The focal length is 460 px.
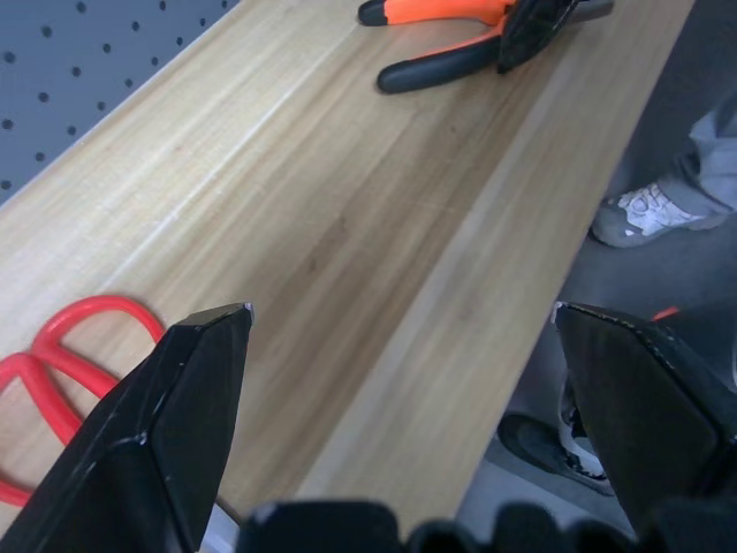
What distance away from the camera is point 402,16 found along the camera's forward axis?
0.975 feet

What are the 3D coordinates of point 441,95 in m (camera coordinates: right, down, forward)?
(0.043, -0.108, 0.265)

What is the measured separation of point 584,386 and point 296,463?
11.8cm

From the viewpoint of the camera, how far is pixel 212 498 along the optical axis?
7.8 cm

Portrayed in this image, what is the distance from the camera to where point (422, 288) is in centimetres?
20.7

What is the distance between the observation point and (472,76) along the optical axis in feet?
0.89

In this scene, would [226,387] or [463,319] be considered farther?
[463,319]

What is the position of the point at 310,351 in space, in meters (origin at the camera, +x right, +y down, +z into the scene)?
(-0.025, 0.031, 0.195)

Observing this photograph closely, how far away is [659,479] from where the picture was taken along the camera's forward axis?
0.07 m

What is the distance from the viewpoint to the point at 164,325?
20.3 centimetres

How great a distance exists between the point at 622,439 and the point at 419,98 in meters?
0.23

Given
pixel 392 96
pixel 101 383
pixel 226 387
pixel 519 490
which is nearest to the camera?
pixel 226 387

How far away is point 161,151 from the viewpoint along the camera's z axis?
0.25 metres

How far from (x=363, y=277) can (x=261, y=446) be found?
0.08m

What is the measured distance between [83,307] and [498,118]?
0.23 metres

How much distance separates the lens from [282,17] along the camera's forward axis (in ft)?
1.00

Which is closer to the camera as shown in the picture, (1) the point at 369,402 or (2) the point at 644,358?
(2) the point at 644,358

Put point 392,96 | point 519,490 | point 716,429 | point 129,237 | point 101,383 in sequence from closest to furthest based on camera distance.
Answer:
point 716,429, point 101,383, point 129,237, point 392,96, point 519,490

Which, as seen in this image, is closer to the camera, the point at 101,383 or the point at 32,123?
the point at 101,383

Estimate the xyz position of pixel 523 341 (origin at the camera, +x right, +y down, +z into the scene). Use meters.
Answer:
(0.066, 0.027, 0.194)

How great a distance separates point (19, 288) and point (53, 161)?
8.0cm

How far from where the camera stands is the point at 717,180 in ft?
2.83

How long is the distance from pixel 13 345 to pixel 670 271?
110.0 centimetres
